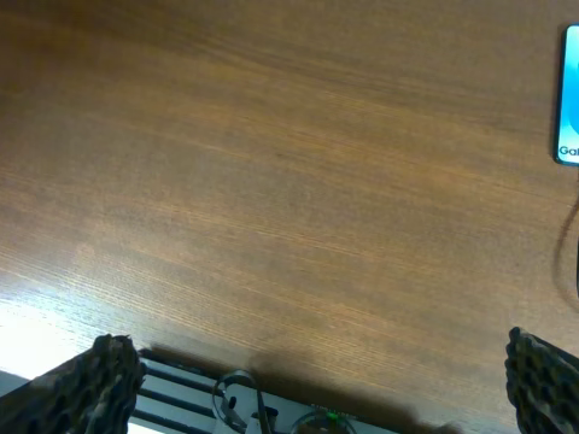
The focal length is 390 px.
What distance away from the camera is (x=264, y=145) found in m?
0.426

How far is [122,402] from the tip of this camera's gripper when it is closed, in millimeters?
47

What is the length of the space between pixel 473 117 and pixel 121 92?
389 mm

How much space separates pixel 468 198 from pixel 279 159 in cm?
20.2

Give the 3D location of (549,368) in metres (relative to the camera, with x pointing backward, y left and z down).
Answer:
(-0.074, -0.053, 0.031)

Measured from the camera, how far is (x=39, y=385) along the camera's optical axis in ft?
0.234

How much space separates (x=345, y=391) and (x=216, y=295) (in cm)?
16.0

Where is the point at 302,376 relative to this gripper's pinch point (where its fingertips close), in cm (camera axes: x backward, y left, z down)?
(-29.2, -0.5, 12.4)

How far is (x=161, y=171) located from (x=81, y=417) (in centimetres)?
38.0

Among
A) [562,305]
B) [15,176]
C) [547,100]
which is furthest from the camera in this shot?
[15,176]

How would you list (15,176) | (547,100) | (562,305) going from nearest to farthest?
(562,305), (547,100), (15,176)

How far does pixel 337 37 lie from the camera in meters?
0.434

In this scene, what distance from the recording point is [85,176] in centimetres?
44.6

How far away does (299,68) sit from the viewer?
43.4 cm

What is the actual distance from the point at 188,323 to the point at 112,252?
0.366 feet

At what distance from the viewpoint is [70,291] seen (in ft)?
1.408

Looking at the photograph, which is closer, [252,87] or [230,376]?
[230,376]

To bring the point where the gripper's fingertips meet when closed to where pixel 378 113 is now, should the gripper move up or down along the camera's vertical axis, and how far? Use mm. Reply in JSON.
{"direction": "up", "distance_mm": 145}

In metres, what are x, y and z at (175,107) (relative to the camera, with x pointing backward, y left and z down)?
(-0.445, 0.124, -0.120)

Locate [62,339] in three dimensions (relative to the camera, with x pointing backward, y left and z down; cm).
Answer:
(-42.3, 23.2, 12.6)

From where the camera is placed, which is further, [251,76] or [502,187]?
[251,76]

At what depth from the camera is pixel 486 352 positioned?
14.42 inches

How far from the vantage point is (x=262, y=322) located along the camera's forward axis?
39.9 centimetres

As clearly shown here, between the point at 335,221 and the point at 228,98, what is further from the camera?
the point at 228,98

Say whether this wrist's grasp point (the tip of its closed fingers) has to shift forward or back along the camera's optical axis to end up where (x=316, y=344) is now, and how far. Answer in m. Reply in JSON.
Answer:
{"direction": "forward", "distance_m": 0.294}

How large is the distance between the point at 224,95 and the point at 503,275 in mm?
351

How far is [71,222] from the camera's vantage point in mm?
440
